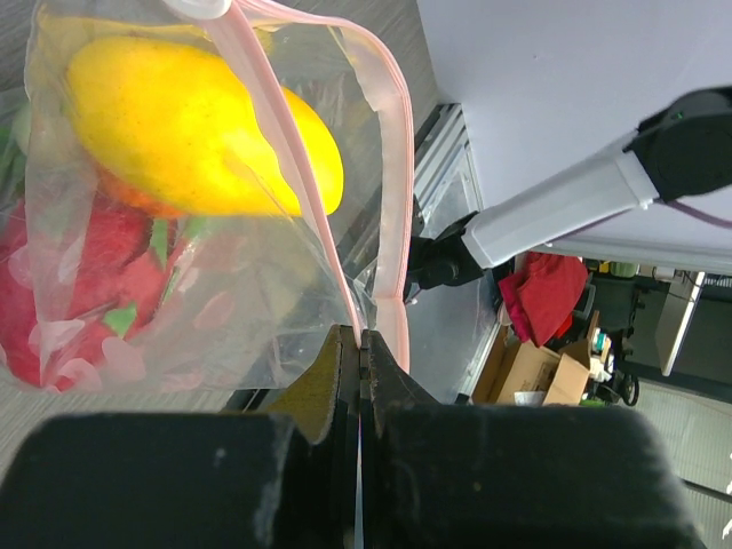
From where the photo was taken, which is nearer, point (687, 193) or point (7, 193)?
point (7, 193)

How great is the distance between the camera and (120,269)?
0.845 feet

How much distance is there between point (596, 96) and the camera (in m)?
0.643

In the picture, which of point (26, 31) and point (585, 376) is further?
point (585, 376)

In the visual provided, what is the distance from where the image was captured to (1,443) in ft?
0.937

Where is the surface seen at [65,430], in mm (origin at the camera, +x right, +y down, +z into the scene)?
(-23, 11, 33)

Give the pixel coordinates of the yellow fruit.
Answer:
(195, 126)

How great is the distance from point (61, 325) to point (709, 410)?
4975mm

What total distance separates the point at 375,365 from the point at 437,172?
2.155 feet

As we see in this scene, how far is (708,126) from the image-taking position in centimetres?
32.9

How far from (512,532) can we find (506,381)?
1480 mm

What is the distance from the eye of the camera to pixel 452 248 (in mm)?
524

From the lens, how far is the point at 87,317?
25.0 cm

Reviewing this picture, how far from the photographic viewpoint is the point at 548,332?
103.6 centimetres

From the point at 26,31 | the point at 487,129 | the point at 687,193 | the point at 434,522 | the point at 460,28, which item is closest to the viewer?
the point at 434,522

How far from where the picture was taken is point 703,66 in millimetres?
554

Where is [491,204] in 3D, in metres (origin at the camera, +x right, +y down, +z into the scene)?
(0.249, -0.146, 0.900)

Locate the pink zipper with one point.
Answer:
[395,172]

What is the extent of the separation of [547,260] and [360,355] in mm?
938
